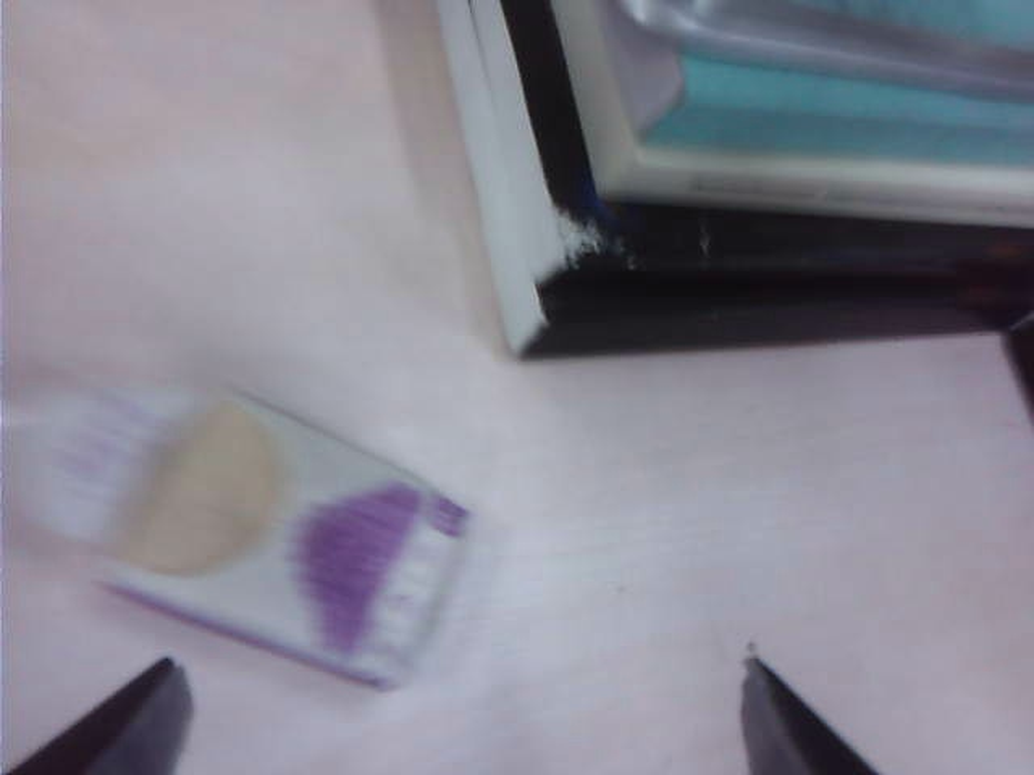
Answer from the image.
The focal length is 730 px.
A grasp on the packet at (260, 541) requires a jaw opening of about 5.5 cm.
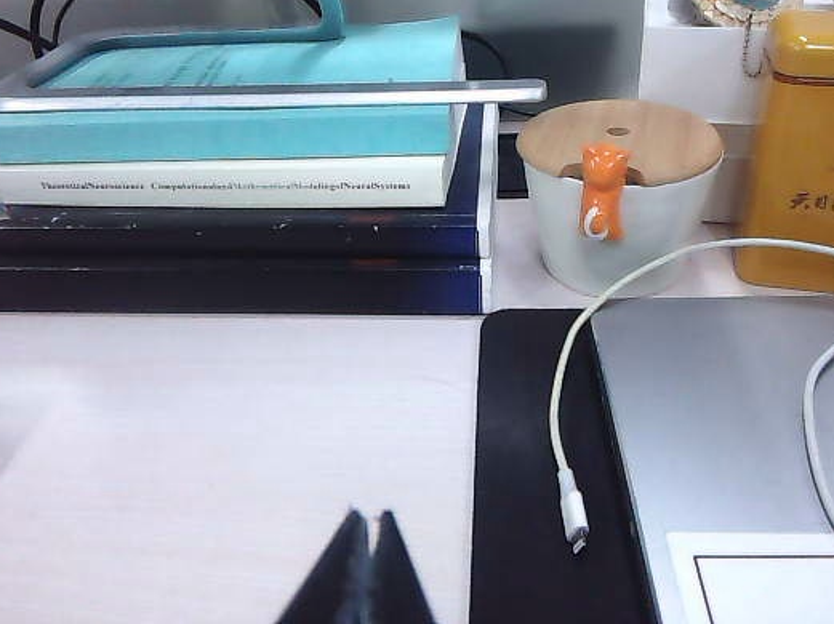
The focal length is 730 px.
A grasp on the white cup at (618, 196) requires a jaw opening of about 9.0 cm.
